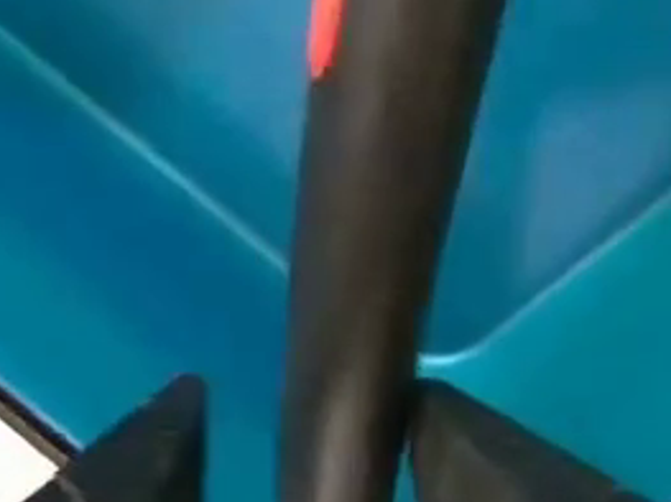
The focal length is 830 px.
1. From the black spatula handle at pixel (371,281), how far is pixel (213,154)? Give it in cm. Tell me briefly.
From the black spatula handle at pixel (371,281) to pixel (213,154) it is 8.9 centimetres.
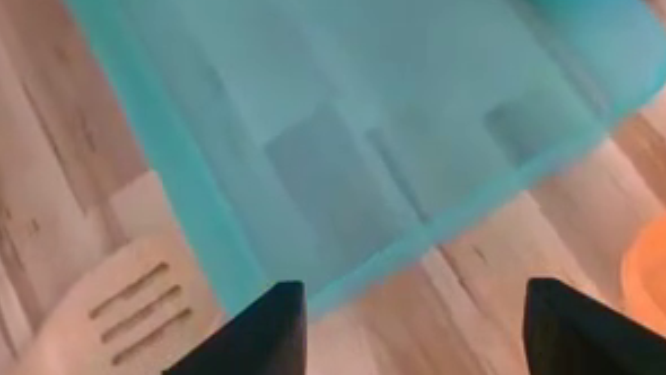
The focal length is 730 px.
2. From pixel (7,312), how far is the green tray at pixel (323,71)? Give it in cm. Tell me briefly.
From pixel (7,312) to the green tray at pixel (323,71) it is 18.5 centimetres.
